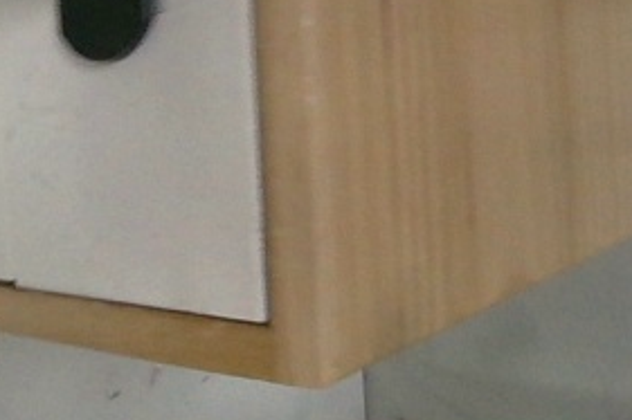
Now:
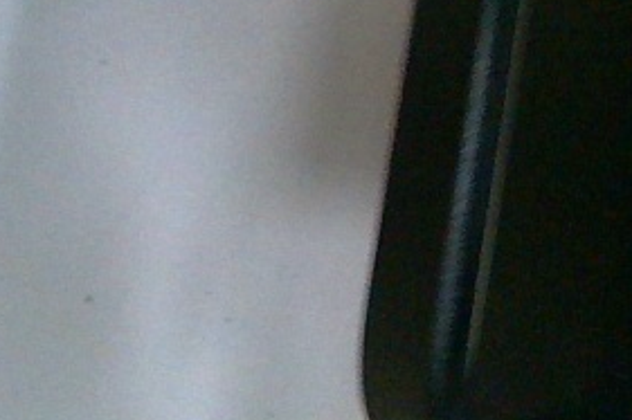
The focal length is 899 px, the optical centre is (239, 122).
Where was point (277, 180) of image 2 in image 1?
out of view
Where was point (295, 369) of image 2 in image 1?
out of view
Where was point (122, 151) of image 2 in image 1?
out of view
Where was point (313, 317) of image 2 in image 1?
out of view
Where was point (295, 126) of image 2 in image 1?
out of view
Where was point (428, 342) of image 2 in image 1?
on the gripper
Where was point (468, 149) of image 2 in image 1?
moved
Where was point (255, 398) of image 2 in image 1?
out of view
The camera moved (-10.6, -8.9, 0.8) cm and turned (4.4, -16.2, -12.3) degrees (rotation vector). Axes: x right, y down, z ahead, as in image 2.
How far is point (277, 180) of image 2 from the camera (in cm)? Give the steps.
In image 1: out of view, so can't triangulate
Depth ≈ 29.5 cm
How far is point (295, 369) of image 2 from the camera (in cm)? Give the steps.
In image 1: out of view, so can't triangulate
Depth ≈ 30.5 cm
